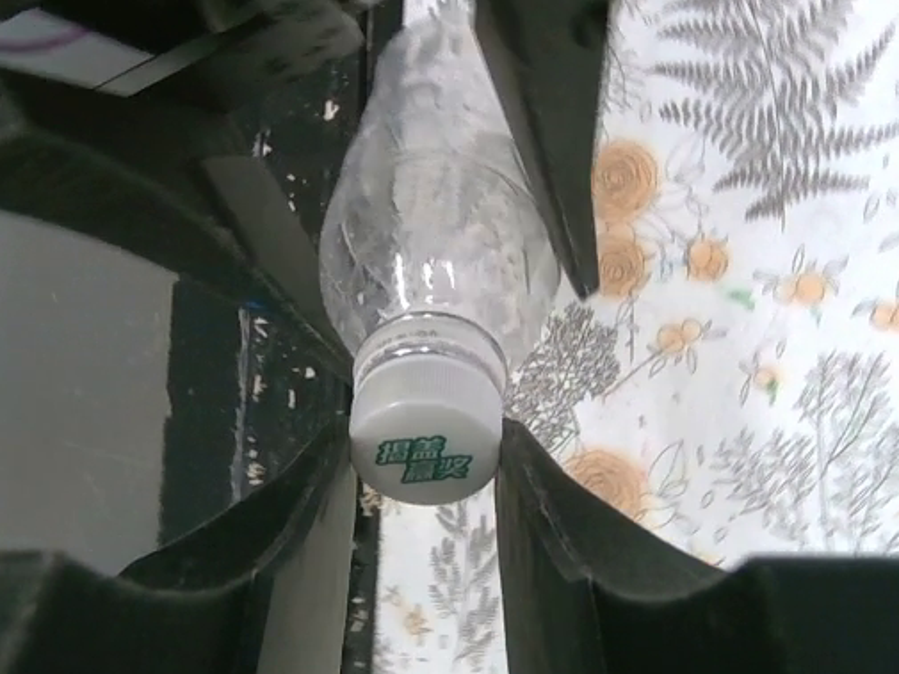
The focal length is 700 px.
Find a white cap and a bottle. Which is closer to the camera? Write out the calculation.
White cap: pixel (424, 409), depth ~ 12.5 cm
Bottle: pixel (440, 274), depth ~ 14.9 cm
Comparison: 12.5 < 14.9
Closer to the camera: white cap
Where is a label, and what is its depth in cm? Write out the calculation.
Pixel: (424, 461)
Edges: (376, 463), (470, 455)
Apparent size = sqrt((470 - 376)**2 + (463 - 455)**2) = 94 px
True size ~ 1.8 cm
Depth = focal length * true size / apparent size = 700 * 1.8 / 94 = 13.4 cm
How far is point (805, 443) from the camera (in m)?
0.290
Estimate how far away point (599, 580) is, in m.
0.068
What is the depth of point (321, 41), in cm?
15.5
